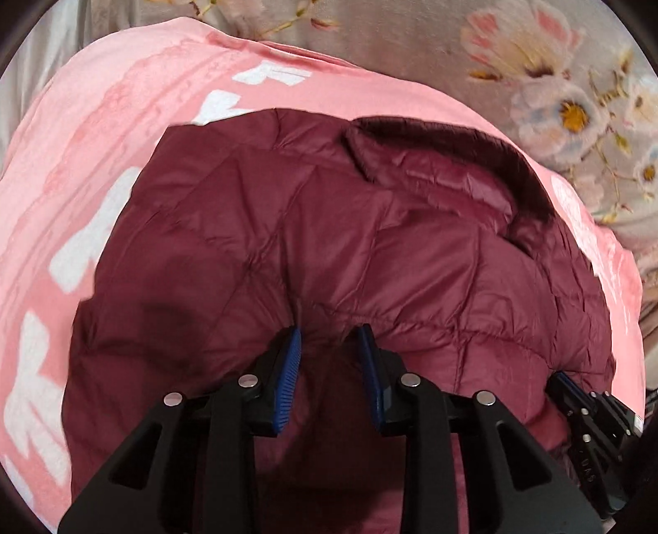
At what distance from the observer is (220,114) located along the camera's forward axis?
0.242 m

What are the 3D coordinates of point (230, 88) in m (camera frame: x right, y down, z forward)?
(-0.131, -0.237, 0.258)

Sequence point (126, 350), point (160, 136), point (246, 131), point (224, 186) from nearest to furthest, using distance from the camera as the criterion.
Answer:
point (126, 350) → point (224, 186) → point (246, 131) → point (160, 136)

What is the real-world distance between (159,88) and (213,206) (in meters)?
0.267

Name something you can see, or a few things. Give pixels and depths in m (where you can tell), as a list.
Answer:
- pink cloth (101, 135)
- maroon quilted puffer jacket (329, 229): 0.142 m
- grey floral bedspread (535, 60)

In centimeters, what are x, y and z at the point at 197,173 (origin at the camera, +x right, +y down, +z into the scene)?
(-8.8, -6.3, 14.7)

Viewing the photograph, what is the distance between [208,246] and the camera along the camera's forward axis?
0.416 ft

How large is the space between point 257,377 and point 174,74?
0.389 metres

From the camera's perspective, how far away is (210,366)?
0.100 meters

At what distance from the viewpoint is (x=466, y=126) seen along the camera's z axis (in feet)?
0.990

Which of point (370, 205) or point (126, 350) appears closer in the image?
point (126, 350)

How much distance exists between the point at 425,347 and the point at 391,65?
0.419 m

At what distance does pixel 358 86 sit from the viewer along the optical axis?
11.76 inches

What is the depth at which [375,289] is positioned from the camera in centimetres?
13.0

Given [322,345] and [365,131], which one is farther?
[365,131]

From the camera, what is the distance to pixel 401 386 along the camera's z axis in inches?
2.85

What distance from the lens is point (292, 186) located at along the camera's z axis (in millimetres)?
155
